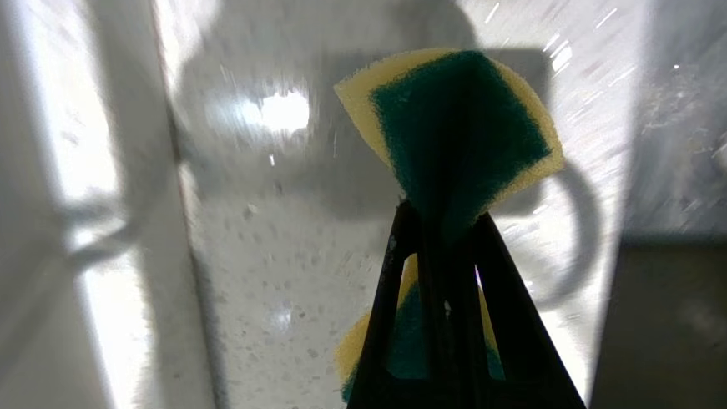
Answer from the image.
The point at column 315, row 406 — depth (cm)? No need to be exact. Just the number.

21

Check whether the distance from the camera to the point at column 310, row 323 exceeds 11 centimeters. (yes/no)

yes

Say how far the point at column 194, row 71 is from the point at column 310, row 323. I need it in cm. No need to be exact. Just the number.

9

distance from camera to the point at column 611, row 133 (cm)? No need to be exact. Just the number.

18

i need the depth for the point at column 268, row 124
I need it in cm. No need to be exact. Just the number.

17

